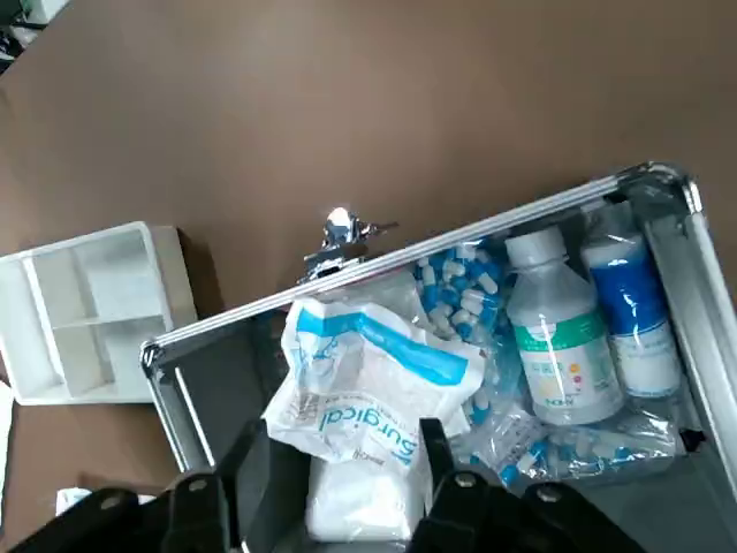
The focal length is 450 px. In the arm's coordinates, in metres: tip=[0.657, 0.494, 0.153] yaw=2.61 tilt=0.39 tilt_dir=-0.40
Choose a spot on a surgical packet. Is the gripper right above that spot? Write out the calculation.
Surgical packet: pixel (364, 392)
Spot straight below the gripper: (395, 380)
Gap right in the picture: about -0.016 m
Gap up in the picture: about -0.010 m
Picture right, in the arm's axes = (cos(yaw), sin(yaw)) = (cos(2.61), sin(2.61)) = (-0.862, 0.507)
Picture up, in the arm's axes = (-sin(yaw), cos(yaw)) = (-0.507, -0.862)
Move = gap right * picture right + gap up * picture up = -0.016 * (-0.862, 0.507) + (-0.010) * (-0.507, -0.862) = (0.019, 0.001) m
Goal = tip + move = (0.657, 0.494) + (0.019, 0.001) = (0.676, 0.495) m
Length of the move = sqrt(0.019^2 + 0.001^2) = 0.019 m
Lined up (within 0.02 m)? 0.019 < 0.02, so yes
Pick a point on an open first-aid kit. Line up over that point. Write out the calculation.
Open first-aid kit: pixel (645, 184)
Spot straight below the gripper: (395, 380)
Gap right in the picture: about 0.089 m
Gap up in the picture: about 0.084 m
Picture right, in the arm's axes = (cos(yaw), sin(yaw)) = (cos(2.61), sin(2.61)) = (-0.862, 0.507)
Picture up, in the arm's axes = (-sin(yaw), cos(yaw)) = (-0.507, -0.862)
Move = gap right * picture right + gap up * picture up = 0.089 * (-0.862, 0.507) + 0.084 * (-0.507, -0.862) = (-0.119, -0.027) m
Goal = tip + move = (0.657, 0.494) + (-0.119, -0.027) = (0.538, 0.467) m
Length of the move = sqrt((-0.119)^2 + (-0.027)^2) = 0.122 m
Already lined up (within 0.02 m)? 0.122 >= 0.02, so no
